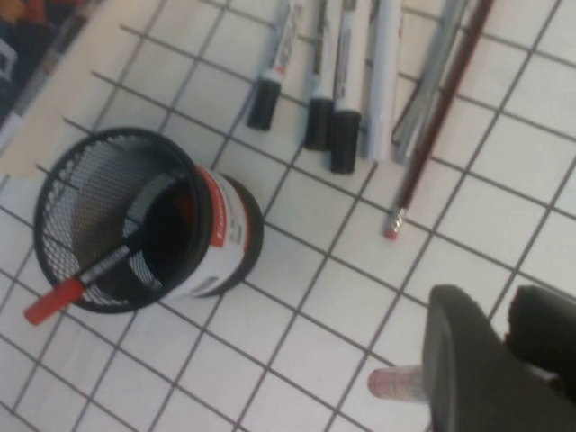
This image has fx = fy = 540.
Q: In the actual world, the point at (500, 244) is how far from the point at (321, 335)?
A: 0.113 m.
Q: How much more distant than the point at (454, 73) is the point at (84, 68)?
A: 0.068 m.
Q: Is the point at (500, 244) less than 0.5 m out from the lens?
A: Yep.
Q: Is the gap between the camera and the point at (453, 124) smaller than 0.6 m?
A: Yep.
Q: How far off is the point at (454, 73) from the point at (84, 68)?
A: 0.249 m.
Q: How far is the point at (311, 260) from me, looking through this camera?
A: 0.329 m.
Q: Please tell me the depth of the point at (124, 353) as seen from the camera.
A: 0.357 m.
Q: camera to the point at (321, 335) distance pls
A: 0.322 m.
